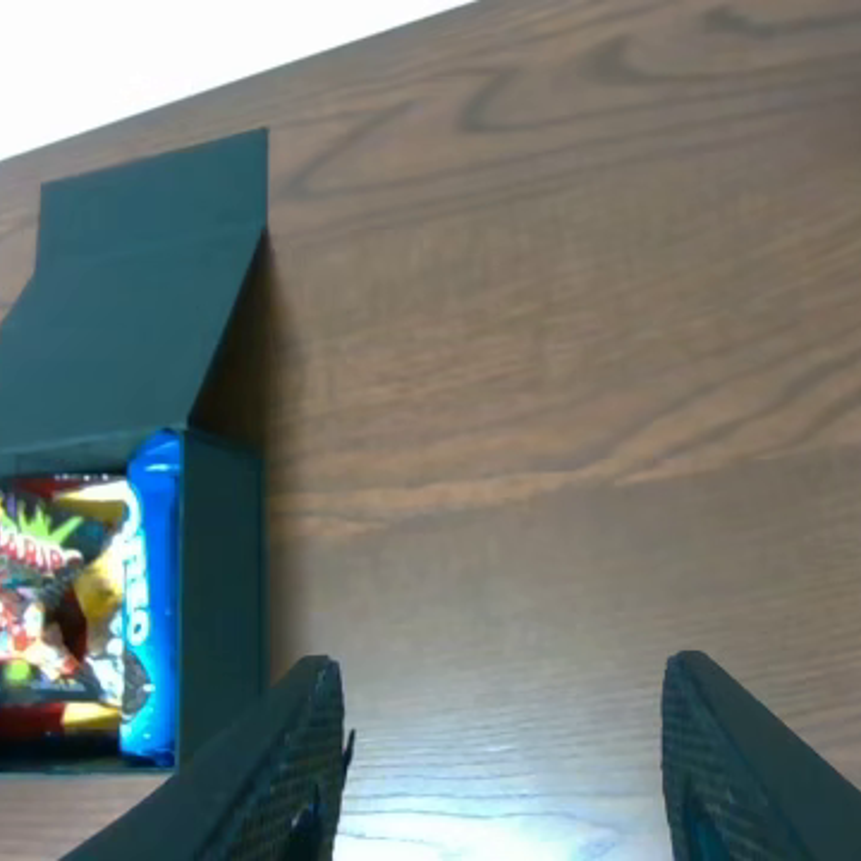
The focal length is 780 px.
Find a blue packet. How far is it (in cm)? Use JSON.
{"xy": [147, 737], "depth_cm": 40.6}
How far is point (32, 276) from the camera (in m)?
0.582
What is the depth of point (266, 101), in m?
0.569
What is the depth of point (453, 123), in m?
0.520
